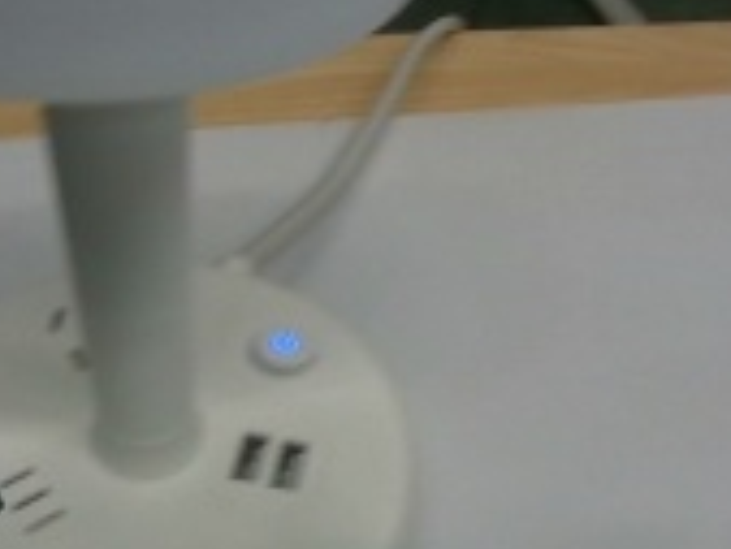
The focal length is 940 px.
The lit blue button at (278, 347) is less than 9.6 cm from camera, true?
No
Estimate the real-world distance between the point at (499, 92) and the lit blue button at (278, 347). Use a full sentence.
The estimated distance from the lit blue button at (278, 347) to the point at (499, 92) is 230 mm.
